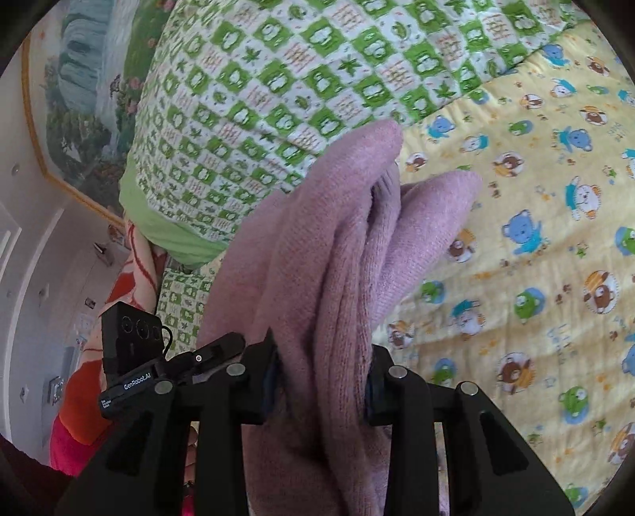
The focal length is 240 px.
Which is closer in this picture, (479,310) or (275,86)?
(479,310)

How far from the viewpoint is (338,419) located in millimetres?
73

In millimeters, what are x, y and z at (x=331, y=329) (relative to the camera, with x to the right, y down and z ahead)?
(5, 23, 82)

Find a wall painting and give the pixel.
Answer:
[79,99]

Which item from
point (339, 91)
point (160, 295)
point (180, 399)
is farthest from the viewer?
point (160, 295)

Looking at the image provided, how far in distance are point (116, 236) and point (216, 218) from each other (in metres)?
1.56

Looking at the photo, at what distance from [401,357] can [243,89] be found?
369 millimetres

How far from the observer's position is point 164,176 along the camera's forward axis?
40.7 cm

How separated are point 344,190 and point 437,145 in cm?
21.5

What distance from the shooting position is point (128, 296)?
617 millimetres

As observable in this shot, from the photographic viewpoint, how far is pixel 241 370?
78mm

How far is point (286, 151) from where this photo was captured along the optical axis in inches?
13.42

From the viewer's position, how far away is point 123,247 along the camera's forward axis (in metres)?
1.53

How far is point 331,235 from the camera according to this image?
0.286 feet

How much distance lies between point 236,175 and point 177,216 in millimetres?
234

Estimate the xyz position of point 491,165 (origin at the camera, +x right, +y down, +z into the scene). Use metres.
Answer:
(0.158, -0.088, 0.167)

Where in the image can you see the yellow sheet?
(536, 238)

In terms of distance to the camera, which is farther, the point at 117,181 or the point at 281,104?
the point at 117,181

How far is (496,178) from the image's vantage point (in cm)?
16.1
